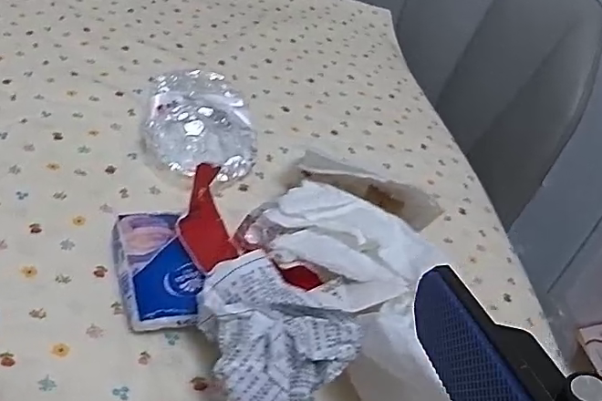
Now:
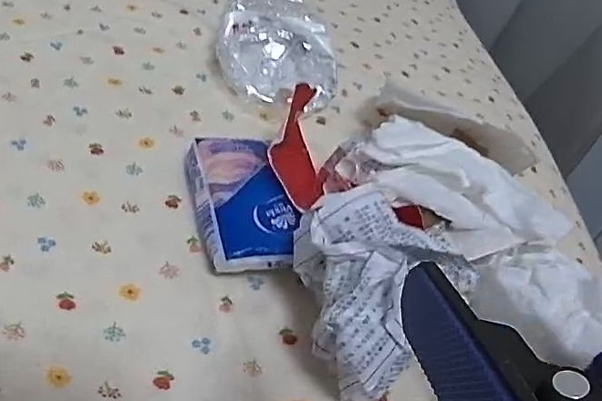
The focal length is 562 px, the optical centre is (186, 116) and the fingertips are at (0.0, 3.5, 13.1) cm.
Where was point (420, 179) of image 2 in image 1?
[320, 240]
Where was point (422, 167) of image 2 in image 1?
[322, 228]
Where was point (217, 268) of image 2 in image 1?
[135, 327]
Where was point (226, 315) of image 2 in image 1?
[144, 367]
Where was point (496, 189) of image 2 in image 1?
[393, 243]
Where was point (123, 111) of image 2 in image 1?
[60, 193]
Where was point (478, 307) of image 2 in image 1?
[361, 352]
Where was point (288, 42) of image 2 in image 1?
[209, 118]
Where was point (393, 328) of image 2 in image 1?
[276, 375]
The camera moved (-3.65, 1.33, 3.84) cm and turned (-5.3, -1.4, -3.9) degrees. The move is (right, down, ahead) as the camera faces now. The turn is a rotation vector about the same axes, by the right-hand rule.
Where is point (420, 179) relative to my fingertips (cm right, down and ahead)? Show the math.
Match in image 1: (320, 240)
Lens distortion: too large to triangulate
Depth by eye ≈ 23.7 cm
Right of the camera ≈ 10.6 cm
Down from the camera ≈ 2.9 cm
From the fingertips = (right, down, depth) - fingertips = (10.6, 2.9, 23.7) - (0.0, 3.5, 13.1) = (10.6, -0.6, 10.6) cm
Would closing now pinch that exact spot? no
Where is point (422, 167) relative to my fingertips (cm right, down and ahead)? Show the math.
Match in image 1: (322, 228)
Lens distortion: too large to triangulate
Depth by eye ≈ 24.7 cm
Right of the camera ≈ 11.1 cm
Down from the camera ≈ 2.4 cm
From the fingertips = (right, down, depth) - fingertips = (11.1, 2.4, 24.7) - (0.0, 3.5, 13.1) = (11.1, -1.1, 11.6) cm
Would closing now pinch that exact spot? no
